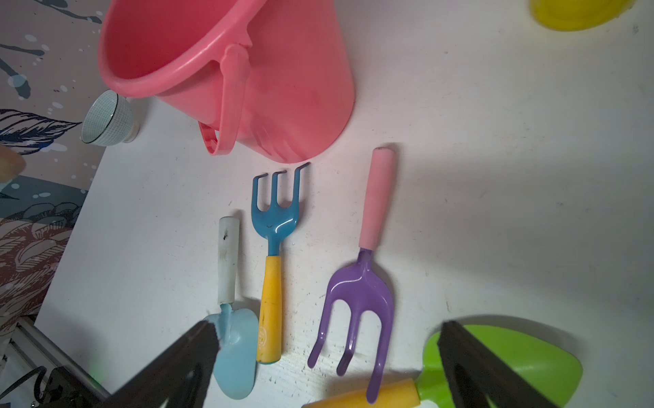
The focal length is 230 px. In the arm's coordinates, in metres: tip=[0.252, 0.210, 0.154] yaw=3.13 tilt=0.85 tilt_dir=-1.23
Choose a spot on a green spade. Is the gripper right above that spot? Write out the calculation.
Green spade: at (548, 367)
Spot straight below the gripper: (383, 304)
Error right in the picture: about 0.114 m
Error up in the picture: about -0.035 m
Picture right, in the arm's axes = (cos(yaw), sin(yaw)) = (cos(3.13), sin(3.13)) = (-1.000, 0.012)
Picture up, in the arm's axes = (-sin(yaw), cos(yaw)) = (-0.012, -1.000)
Move = error right * picture right + error up * picture up = 0.114 * (-1.000, 0.012) + (-0.035) * (-0.012, -1.000) = (-0.114, 0.036) m
Target = tip + move = (0.252, 0.210) + (-0.114, 0.036) = (0.138, 0.246) m
Distance to move = sqrt((-0.114)^2 + 0.036^2) = 0.120 m
Lined up (within 0.02 m)? 0.120 >= 0.02, so no
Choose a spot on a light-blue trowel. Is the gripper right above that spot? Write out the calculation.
Light-blue trowel: at (237, 325)
Spot straight below the gripper: (383, 304)
Error right in the picture: about -0.161 m
Error up in the picture: about -0.025 m
Picture right, in the arm's axes = (cos(yaw), sin(yaw)) = (cos(3.13), sin(3.13)) = (-1.000, 0.012)
Picture up, in the arm's axes = (-sin(yaw), cos(yaw)) = (-0.012, -1.000)
Move = error right * picture right + error up * picture up = -0.161 * (-1.000, 0.012) + (-0.025) * (-0.012, -1.000) = (0.161, 0.023) m
Target = tip + move = (0.252, 0.210) + (0.161, 0.023) = (0.413, 0.233) m
Distance to move = sqrt(0.161^2 + 0.023^2) = 0.163 m
Lined up (within 0.02 m)? 0.163 >= 0.02, so no
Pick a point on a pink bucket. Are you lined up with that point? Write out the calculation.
Pink bucket: at (246, 63)
Spot straight below the gripper: (383, 304)
Error right in the picture: about -0.045 m
Error up in the picture: about 0.131 m
Picture right, in the arm's axes = (cos(yaw), sin(yaw)) = (cos(3.13), sin(3.13)) = (-1.000, 0.012)
Picture up, in the arm's axes = (-sin(yaw), cos(yaw)) = (-0.012, -1.000)
Move = error right * picture right + error up * picture up = -0.045 * (-1.000, 0.012) + 0.131 * (-0.012, -1.000) = (0.043, -0.132) m
Target = tip + move = (0.252, 0.210) + (0.043, -0.132) = (0.295, 0.078) m
Distance to move = sqrt(0.043^2 + (-0.132)^2) = 0.139 m
Lined up (within 0.02 m)? 0.139 >= 0.02, so no
